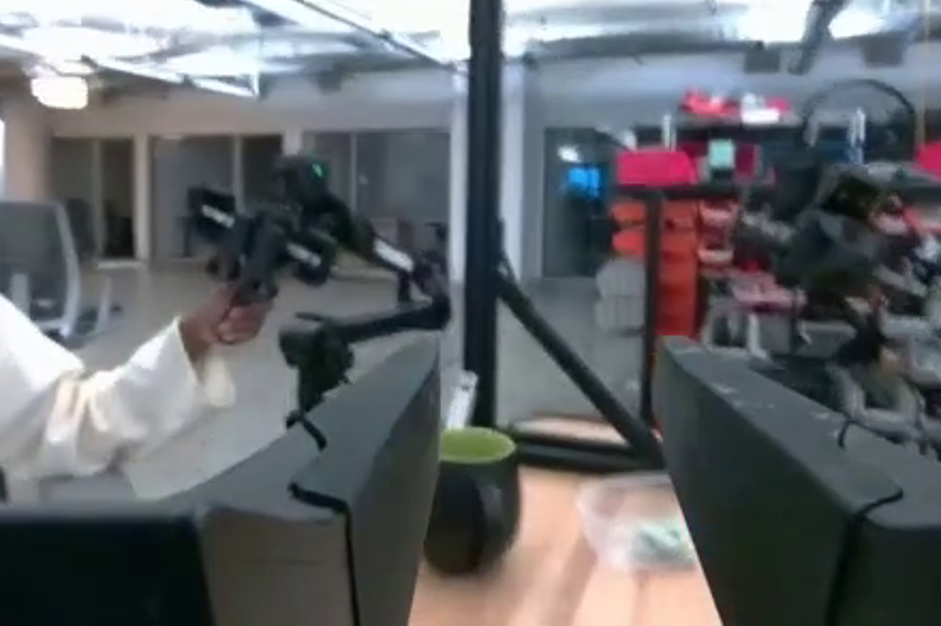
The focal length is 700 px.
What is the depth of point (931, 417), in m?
2.056
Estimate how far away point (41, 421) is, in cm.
67.9
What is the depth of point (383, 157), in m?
4.862
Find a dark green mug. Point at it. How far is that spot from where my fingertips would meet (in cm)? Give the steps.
Where the fingertips would meet: pixel (541, 365), depth ≈ 10.9 cm
Dark green mug: pixel (477, 501), depth ≈ 57.1 cm
Forward = object depth - fingertip depth = 57.1 - 10.9 = 46.2 cm
Right of the fingertips ≈ -0.7 cm
Down from the fingertips ≈ 19.0 cm
Total distance = √(forward² + right² + down²) = √(46.2² + (-0.7)² + 19.0²) = 50.0 cm
